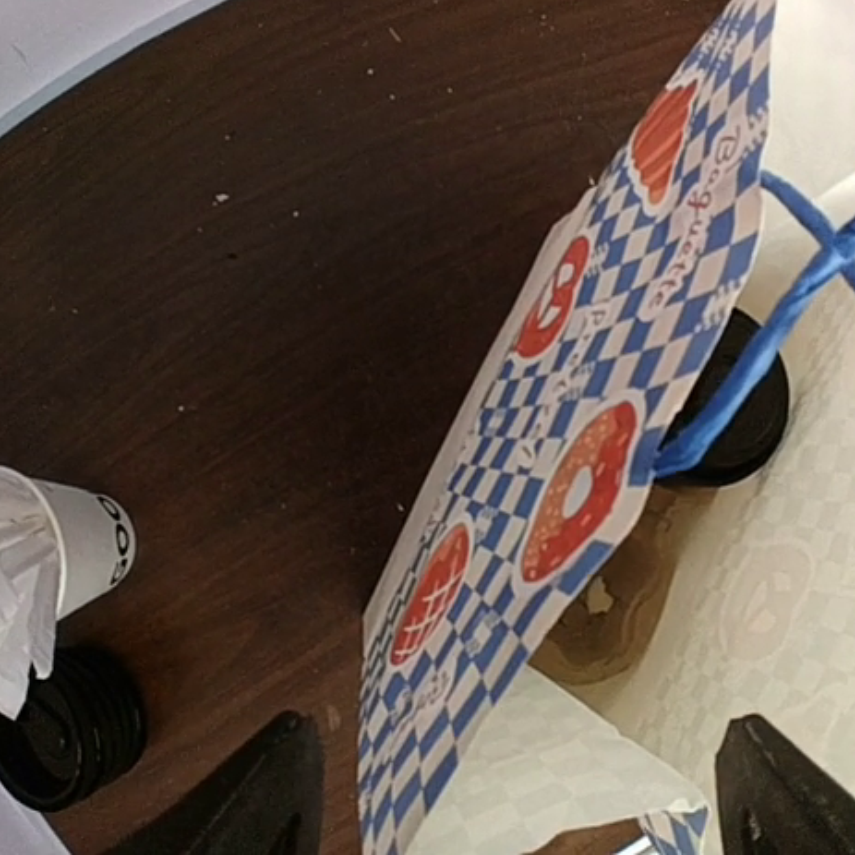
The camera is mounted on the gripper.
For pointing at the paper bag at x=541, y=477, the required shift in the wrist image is up.
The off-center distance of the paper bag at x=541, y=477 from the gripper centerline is 0.2 inches right.
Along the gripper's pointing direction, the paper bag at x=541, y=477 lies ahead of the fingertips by 3.0 inches.
